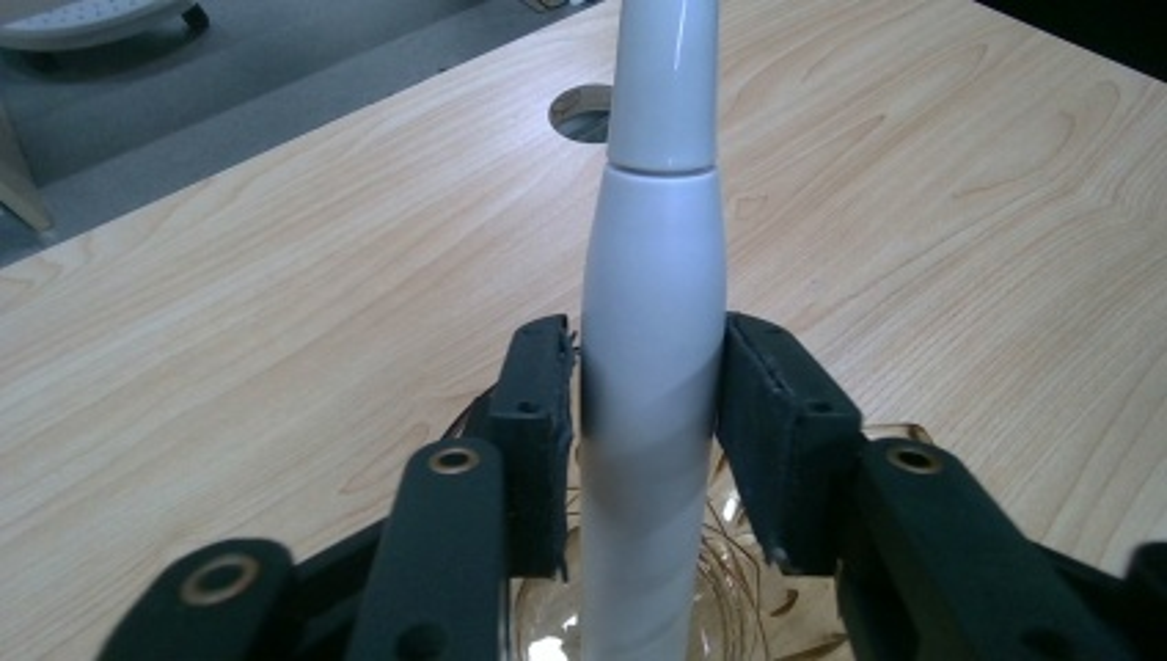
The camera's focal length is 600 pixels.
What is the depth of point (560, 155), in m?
0.298
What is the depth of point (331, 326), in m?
0.244
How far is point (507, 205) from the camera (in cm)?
27.9
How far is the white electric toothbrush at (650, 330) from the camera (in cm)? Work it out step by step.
True span: about 2.1 cm
Edge pixels: (582, 330), (722, 330)
Span in the image = 722 - 582 = 140 px
Depth = focal length * true span / span in the image = 600 * 2.1 / 140 = 9.0 cm
